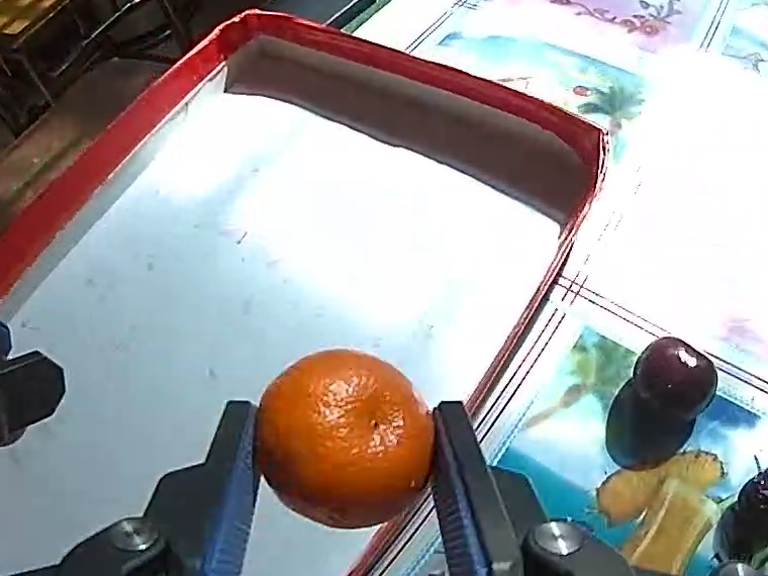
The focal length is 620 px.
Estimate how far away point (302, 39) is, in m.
0.31
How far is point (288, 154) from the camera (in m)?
0.29
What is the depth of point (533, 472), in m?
0.20
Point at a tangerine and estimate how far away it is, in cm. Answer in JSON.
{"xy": [345, 432], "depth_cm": 10.5}
